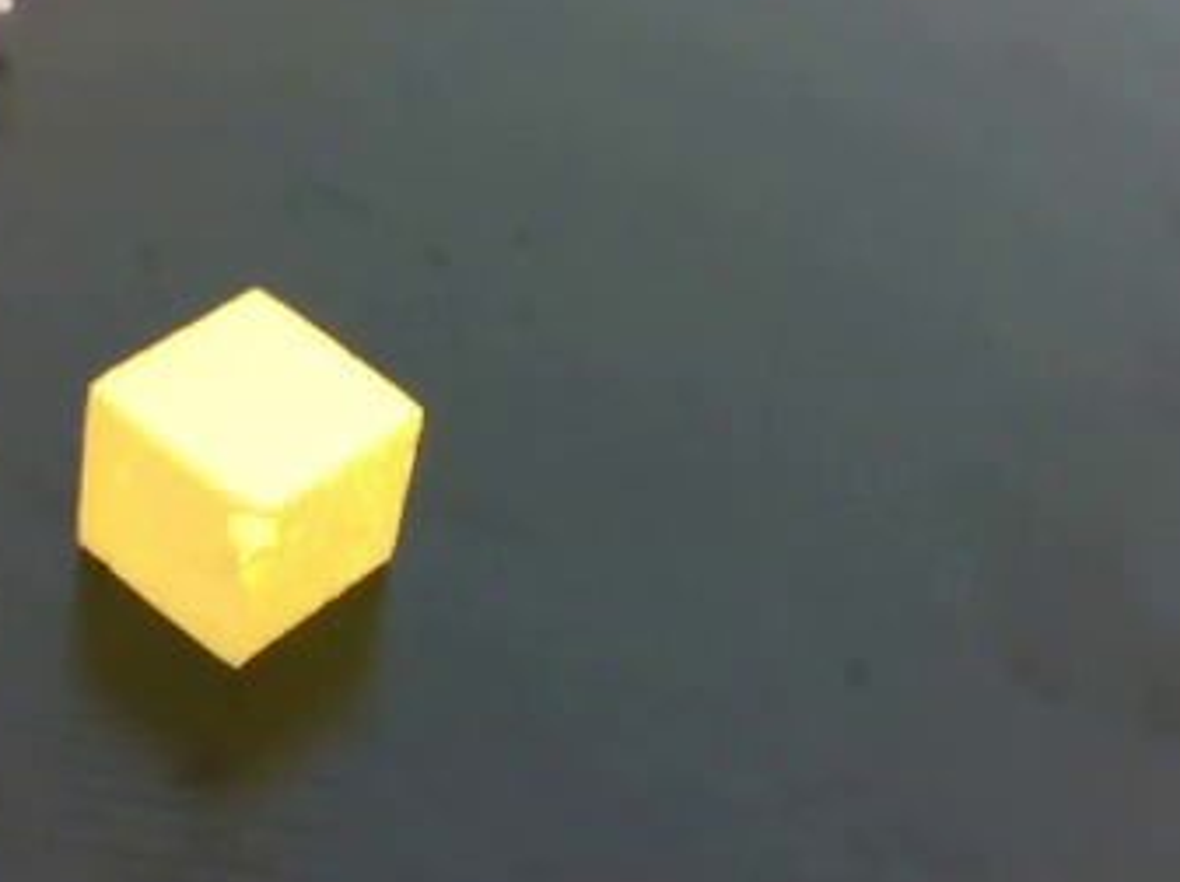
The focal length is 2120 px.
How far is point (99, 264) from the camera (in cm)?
38.6
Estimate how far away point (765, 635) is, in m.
0.36
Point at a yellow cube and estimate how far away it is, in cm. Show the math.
Pixel: (250, 470)
Edges: (142, 596), (341, 348)
Size in pixels = √((341 - 142)² + (596 - 348)²) = 318 px
Physical size ≈ 5.0 cm
Distance from the camera = focal length · physical size / size in pixels = 2120 · 5.0 / 318 = 33.3 cm
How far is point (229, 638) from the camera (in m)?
0.33
